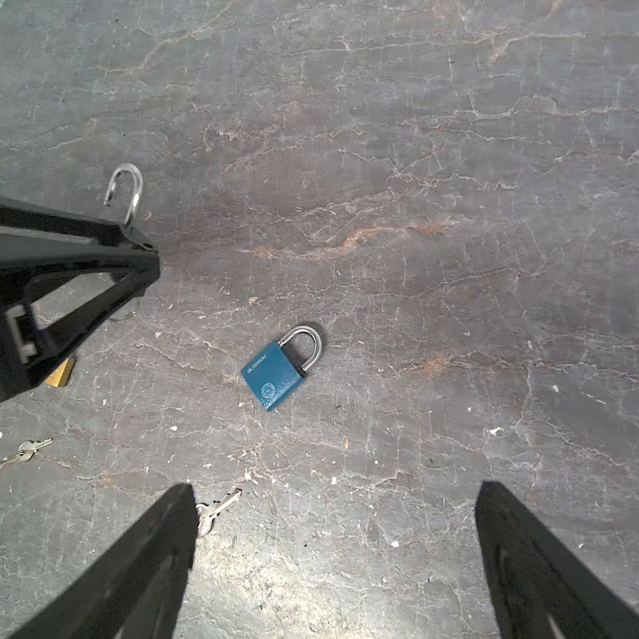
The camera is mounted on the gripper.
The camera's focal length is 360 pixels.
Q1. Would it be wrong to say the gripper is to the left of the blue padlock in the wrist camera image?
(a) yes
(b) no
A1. (a) yes

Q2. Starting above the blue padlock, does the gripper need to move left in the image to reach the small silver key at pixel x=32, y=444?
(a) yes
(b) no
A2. (a) yes

